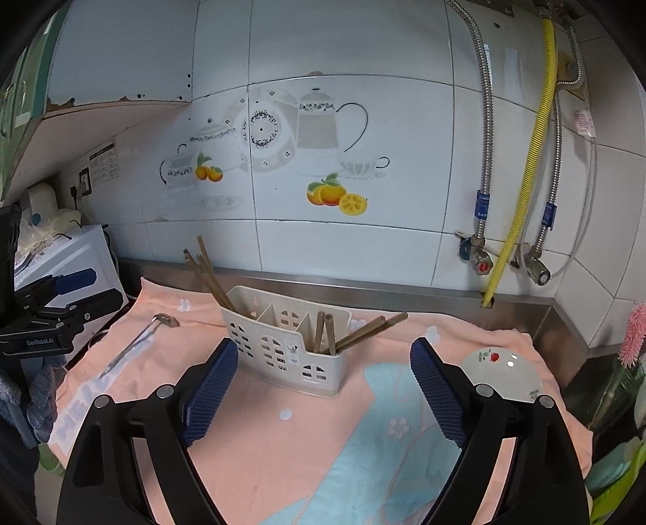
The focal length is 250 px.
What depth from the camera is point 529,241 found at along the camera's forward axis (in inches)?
12.56

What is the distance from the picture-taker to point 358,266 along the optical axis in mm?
445

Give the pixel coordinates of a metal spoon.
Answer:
[166,319]

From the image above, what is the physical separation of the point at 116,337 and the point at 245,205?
1.429 feet

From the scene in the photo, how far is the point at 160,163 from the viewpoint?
1.345ft

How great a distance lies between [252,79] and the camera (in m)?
0.307

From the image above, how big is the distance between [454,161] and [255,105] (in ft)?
1.088

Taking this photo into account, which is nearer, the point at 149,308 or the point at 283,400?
the point at 283,400

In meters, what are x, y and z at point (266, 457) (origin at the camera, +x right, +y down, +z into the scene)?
(-0.078, 0.254, 0.272)

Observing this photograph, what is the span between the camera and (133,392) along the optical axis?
1.067 ft

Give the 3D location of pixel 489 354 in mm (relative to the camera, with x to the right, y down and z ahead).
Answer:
(321, 153, 382)

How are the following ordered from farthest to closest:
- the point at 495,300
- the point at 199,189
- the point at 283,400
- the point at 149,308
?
the point at 149,308
the point at 199,189
the point at 495,300
the point at 283,400

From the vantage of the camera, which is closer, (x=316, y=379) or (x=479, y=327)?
(x=316, y=379)

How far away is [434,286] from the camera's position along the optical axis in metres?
0.433

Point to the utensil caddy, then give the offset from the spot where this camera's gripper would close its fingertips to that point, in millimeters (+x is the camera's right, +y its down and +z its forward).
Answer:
[287,347], offset (-49, 63, 196)

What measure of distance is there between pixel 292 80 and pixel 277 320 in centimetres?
39.1

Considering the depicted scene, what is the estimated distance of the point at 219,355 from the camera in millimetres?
97

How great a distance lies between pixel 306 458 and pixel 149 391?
30.8cm

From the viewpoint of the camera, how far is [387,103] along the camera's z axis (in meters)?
0.298

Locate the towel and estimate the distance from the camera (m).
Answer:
[263,444], 0.289 m

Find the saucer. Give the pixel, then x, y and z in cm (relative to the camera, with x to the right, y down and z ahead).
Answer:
(501, 376), at (33.3, 18.9, 34.6)
